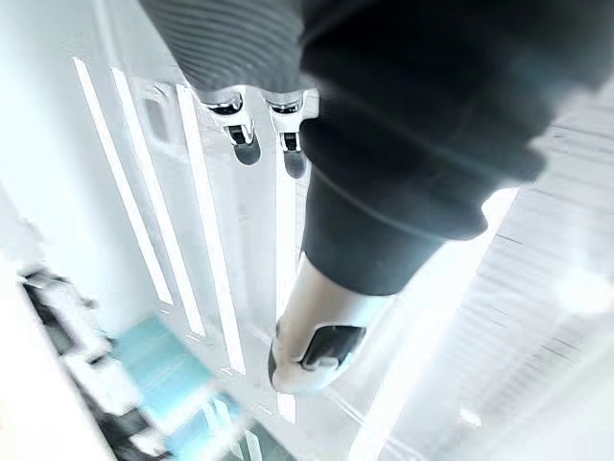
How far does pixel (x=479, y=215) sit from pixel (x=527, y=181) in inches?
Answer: Straight line: 0.5 inches.
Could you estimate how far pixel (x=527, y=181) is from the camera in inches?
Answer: 2.7 inches from the camera.
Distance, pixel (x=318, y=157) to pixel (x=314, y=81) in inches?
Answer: approx 0.6 inches
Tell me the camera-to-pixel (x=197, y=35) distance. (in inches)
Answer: It's 3.1 inches away.
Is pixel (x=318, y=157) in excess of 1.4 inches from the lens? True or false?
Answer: True
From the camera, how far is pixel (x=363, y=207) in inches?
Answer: 2.8 inches, roughly.
